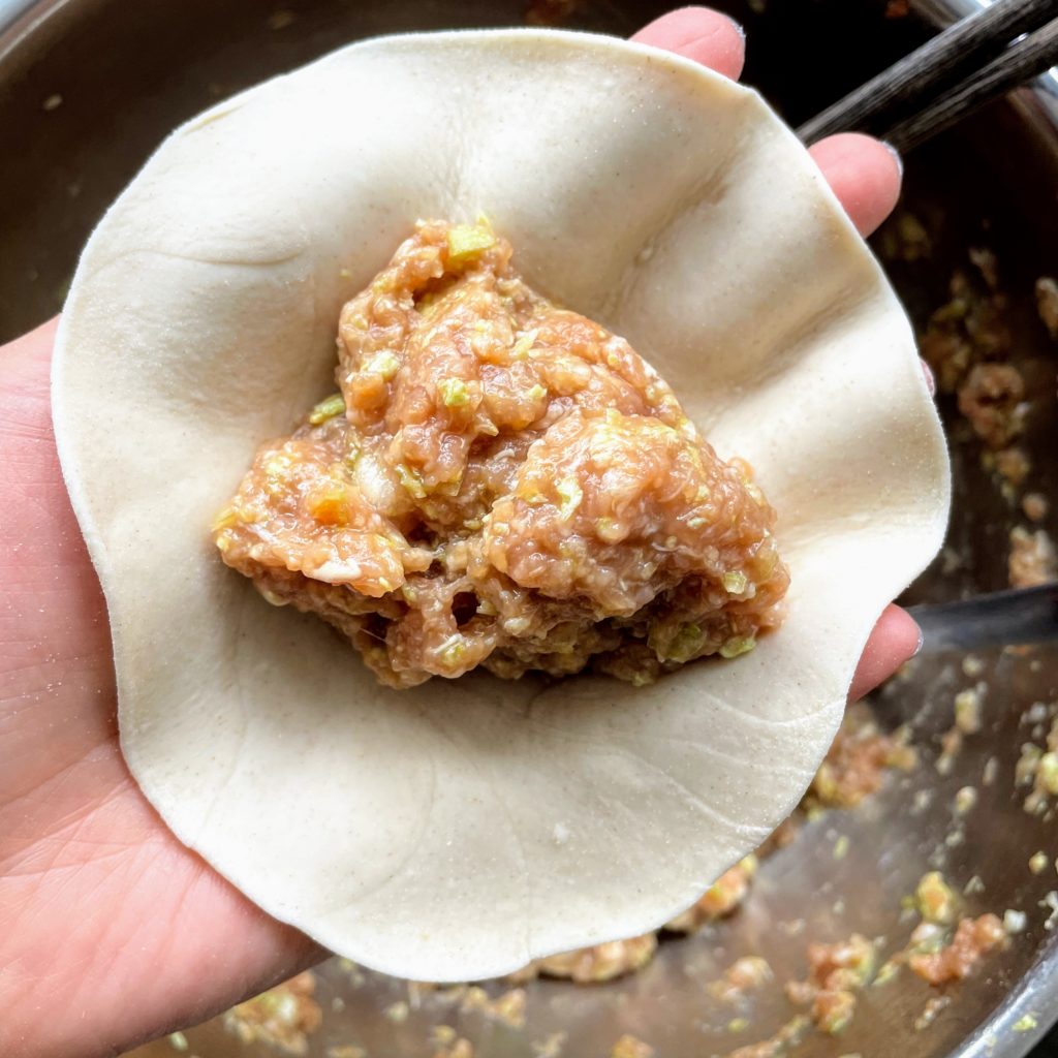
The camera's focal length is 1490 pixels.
Question: With the gripper opened to 10 in, will the dumpling wrapper @ (256,354) fit between the fingers?
Answer: yep

Question: the depth at the dumpling wrapper @ (256,354) (inches)? Roughly is fine. Just the number.
Answer: 8

